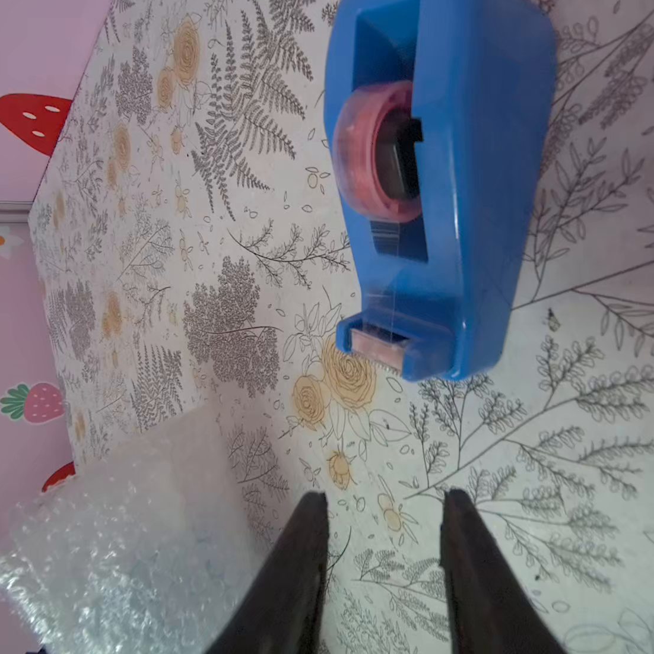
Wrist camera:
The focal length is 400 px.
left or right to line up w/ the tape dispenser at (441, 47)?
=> Looks like right.
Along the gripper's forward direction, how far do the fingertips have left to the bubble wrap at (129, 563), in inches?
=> The bubble wrap at (129, 563) is 2.2 in ahead.
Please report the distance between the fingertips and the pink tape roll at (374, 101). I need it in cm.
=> The fingertips are 10.0 cm from the pink tape roll at (374, 101).
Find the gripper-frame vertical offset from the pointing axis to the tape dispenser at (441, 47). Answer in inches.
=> The gripper's vertical error to the tape dispenser at (441, 47), expressed in its own frame, is 3.7 in up.
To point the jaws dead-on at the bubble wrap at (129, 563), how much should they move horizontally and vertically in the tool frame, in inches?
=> The sideways and vertical offset from the gripper's axis to the bubble wrap at (129, 563) is 4.9 in left and 4.3 in down.
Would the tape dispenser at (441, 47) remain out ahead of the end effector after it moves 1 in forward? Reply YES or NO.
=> YES
